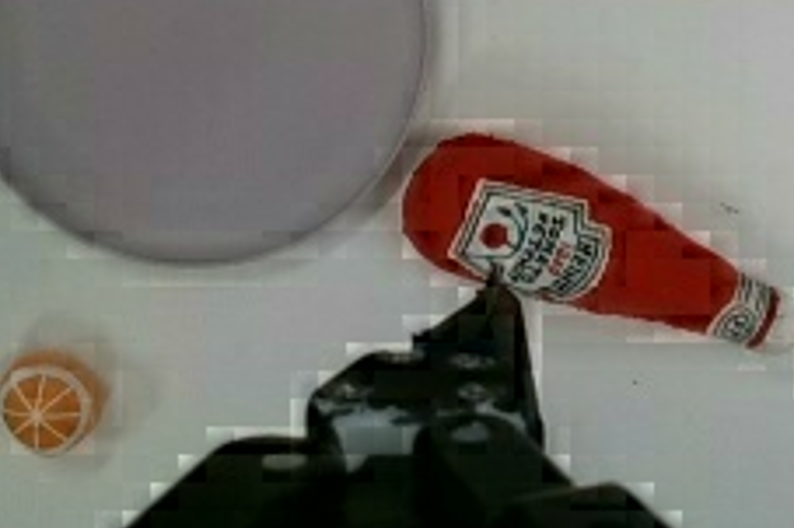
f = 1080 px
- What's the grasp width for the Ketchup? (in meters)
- 0.064 metres
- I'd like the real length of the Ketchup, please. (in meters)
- 0.200 metres
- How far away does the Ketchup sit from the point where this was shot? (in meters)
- 0.531 metres
